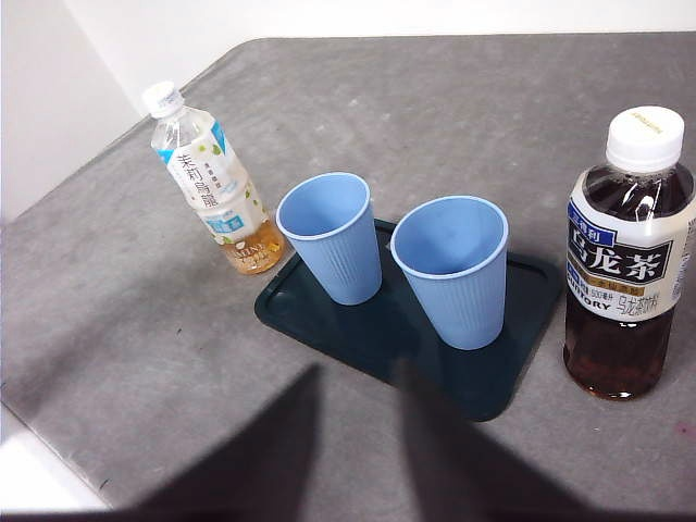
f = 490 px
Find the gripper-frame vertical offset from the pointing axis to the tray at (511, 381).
Down 151 millimeters.
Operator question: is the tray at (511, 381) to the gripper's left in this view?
No.
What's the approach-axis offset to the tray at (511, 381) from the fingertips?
213 millimeters.
